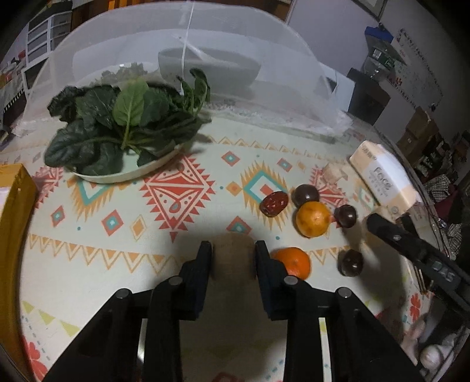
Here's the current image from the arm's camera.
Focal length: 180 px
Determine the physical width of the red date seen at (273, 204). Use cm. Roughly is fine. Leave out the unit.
2
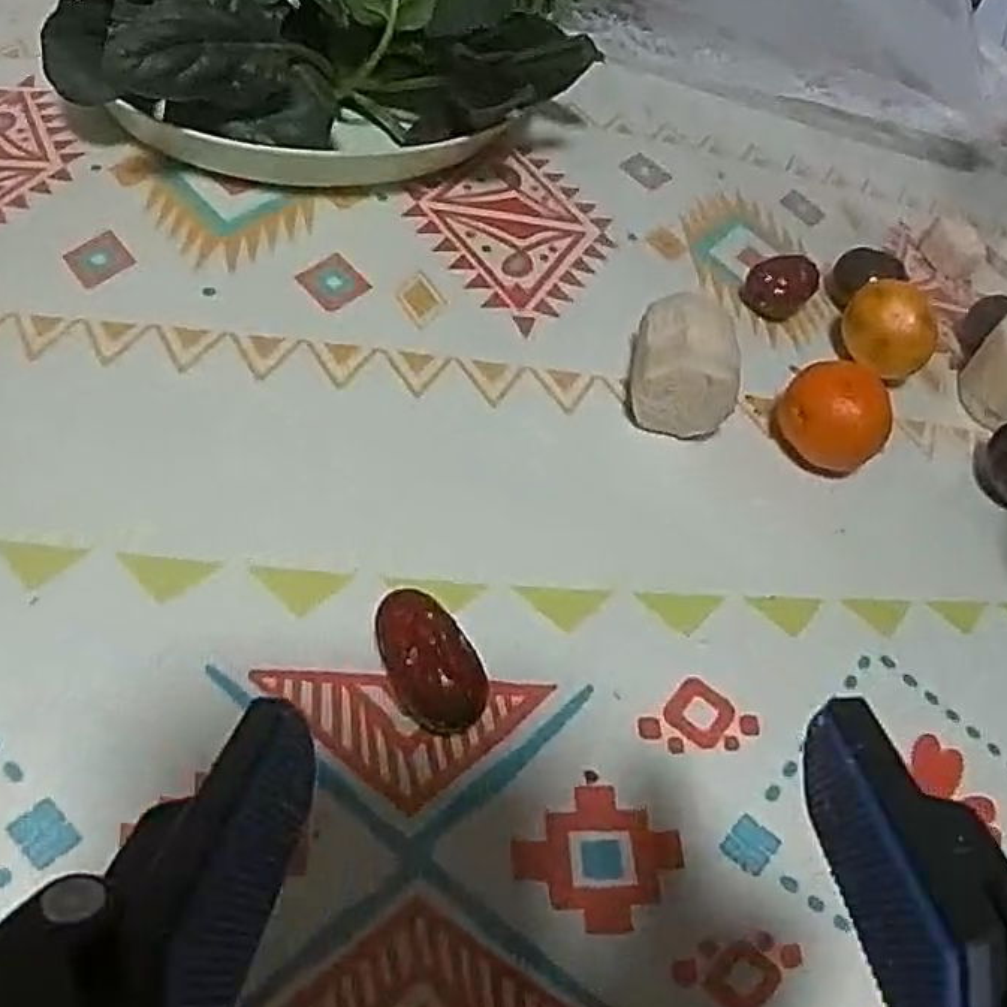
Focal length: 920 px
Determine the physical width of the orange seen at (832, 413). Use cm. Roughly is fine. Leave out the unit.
3
